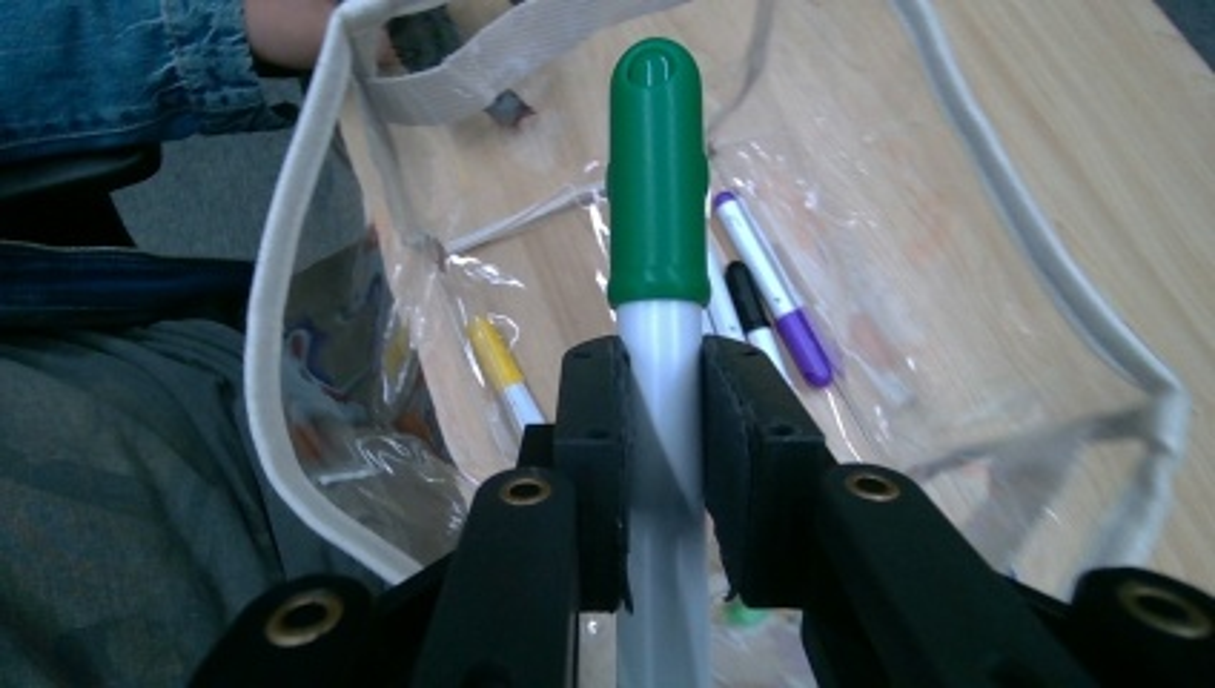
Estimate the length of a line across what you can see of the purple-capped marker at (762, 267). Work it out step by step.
Real size ≈ 13.4 cm
Opposite edges: (722, 192), (825, 384)
Size in the image = sqrt((825 - 722)^2 + (384 - 192)^2) = 218 px
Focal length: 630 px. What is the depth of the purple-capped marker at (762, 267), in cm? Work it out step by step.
Distance = focal length * real size / size in the image = 630 * 13.4 / 218 = 38.7 cm
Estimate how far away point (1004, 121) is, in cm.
43.5
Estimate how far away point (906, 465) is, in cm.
35.5
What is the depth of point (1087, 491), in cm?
35.6
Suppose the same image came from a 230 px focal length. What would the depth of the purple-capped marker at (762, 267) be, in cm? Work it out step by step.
Distance = focal length * real size / size in the image = 230 * 13.4 / 218 = 14.1 cm
